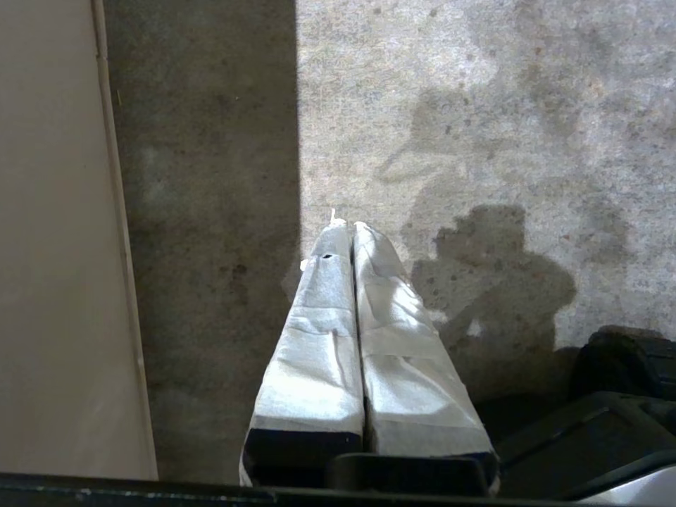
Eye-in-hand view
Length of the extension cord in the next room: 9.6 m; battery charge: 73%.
Need depth of pixel (237, 367) from the camera. In millimetres, please.
Its depth is about 542 millimeters.

Distance of pixel (627, 414) from the lens? In millimetres, please.
333 millimeters from the camera.

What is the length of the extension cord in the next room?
The extension cord in the next room is 9.6 m long.

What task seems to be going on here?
No clear task can be made out, as the gripper is just pointing at a bare stretch of floor without holding anything.

Give me the range from the camera to pixel (49, 81). In millimetres, please.
It's about 234 millimeters away.

How far back from the lens is the spot at (489, 105)? In millimetres, please.
Approximately 474 millimeters.

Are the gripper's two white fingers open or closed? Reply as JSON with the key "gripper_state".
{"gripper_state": "closed"}

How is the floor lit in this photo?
Bright light falls on the right side of the floor, while a strip on the left is in dark shadow.

